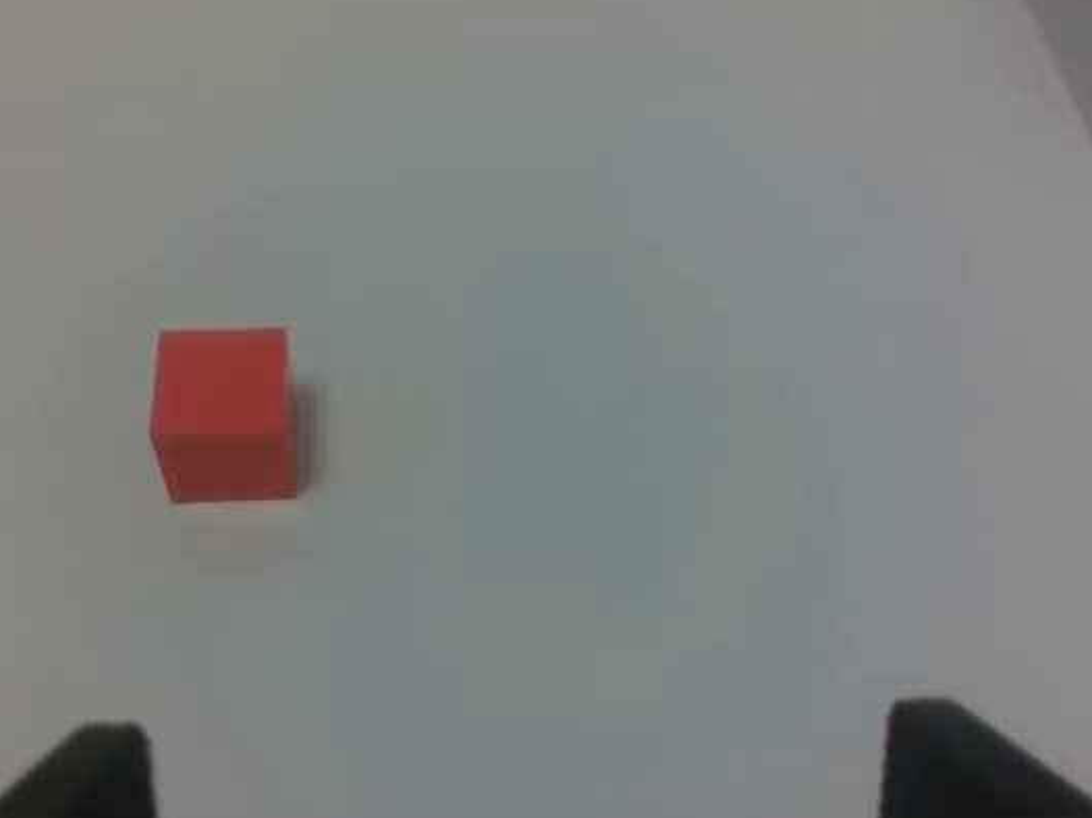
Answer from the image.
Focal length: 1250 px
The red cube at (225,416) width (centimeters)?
Roughly 4.2 cm
